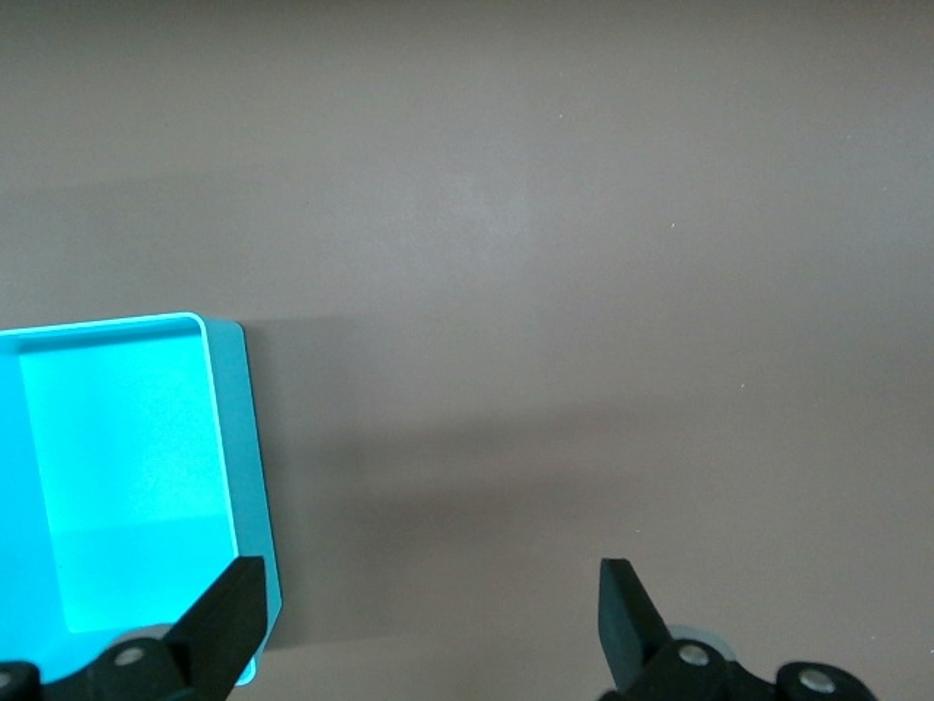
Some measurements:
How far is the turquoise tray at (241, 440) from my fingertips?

Roughly 39.2 cm.

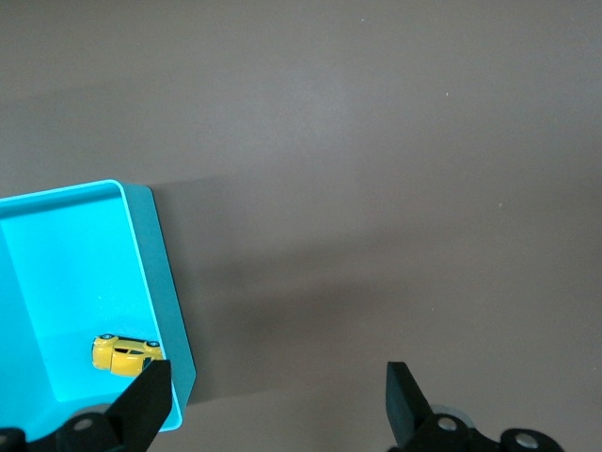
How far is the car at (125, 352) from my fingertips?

Roughly 44.1 cm.

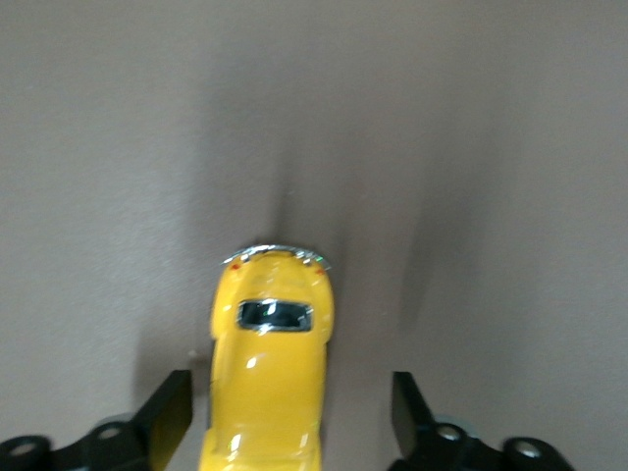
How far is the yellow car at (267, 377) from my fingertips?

Roughly 4.2 cm.

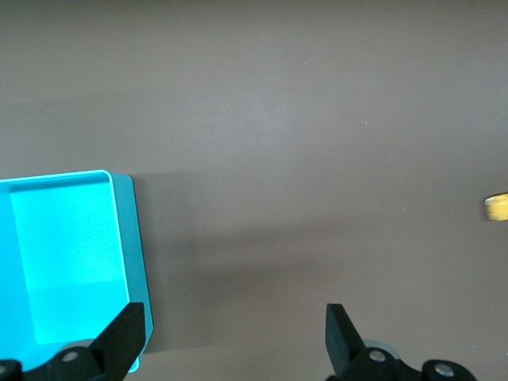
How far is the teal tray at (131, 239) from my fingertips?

Roughly 39.2 cm.

